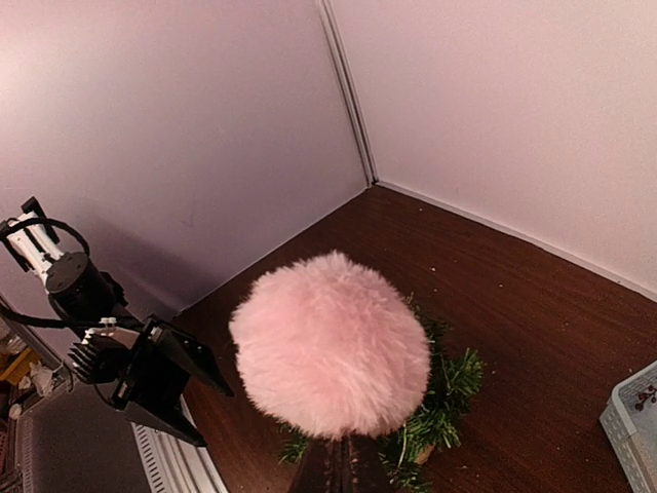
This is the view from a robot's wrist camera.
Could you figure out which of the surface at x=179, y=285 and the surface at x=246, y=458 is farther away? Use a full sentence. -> Of the surface at x=179, y=285 and the surface at x=246, y=458, the more remote from the camera is the surface at x=179, y=285.
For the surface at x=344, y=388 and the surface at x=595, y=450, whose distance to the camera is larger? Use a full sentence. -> Out of the surface at x=344, y=388 and the surface at x=595, y=450, the one further from the camera is the surface at x=595, y=450.
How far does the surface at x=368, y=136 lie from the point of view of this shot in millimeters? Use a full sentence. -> The depth of the surface at x=368, y=136 is 958mm.
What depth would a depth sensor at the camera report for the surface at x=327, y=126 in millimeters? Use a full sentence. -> The distance from the camera to the surface at x=327, y=126 is 907mm.
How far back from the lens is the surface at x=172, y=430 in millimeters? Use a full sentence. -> The surface at x=172, y=430 is at a depth of 247mm.
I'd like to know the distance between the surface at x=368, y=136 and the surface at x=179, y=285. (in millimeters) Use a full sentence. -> The 3D distance between the surface at x=368, y=136 and the surface at x=179, y=285 comes to 651mm.
